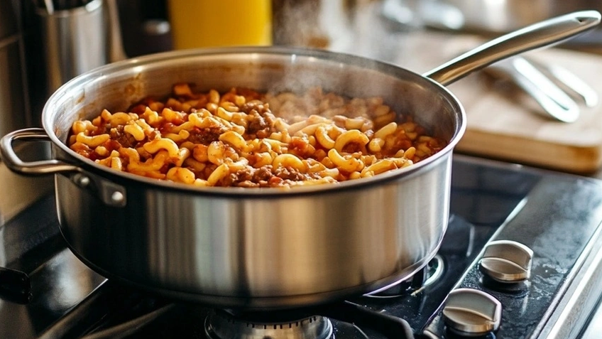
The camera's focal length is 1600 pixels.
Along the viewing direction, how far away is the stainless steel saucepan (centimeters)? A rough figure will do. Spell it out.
one hundred five centimetres

